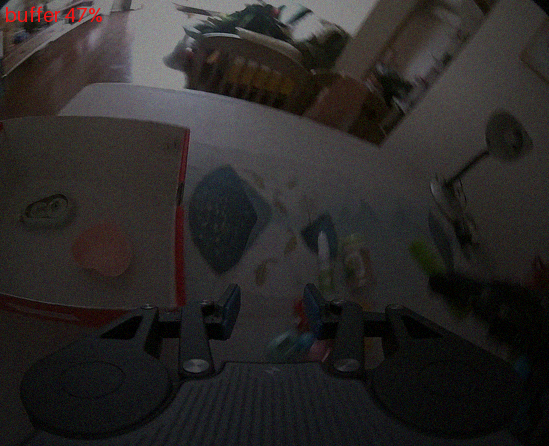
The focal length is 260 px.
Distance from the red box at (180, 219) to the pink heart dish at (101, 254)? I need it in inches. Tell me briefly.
approx 4.8 inches
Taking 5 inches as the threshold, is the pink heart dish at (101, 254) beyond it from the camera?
Yes.
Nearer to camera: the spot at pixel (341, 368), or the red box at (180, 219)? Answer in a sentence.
I'd say the spot at pixel (341, 368).
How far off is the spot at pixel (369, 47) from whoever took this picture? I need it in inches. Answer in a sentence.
The camera is 63.1 inches from the spot at pixel (369, 47).
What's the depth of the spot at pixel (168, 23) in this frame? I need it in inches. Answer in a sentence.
It's about 91.2 inches away.
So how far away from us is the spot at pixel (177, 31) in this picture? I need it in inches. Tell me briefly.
94.0 inches, roughly.
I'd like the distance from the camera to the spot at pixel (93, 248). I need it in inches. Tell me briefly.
Around 9.5 inches.
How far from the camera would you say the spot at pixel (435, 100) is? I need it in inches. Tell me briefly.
Roughly 37.5 inches.
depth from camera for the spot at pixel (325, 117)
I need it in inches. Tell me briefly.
Depth: 42.1 inches.
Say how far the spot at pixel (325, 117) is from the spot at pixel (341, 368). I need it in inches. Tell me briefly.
Around 46.0 inches, point to point.
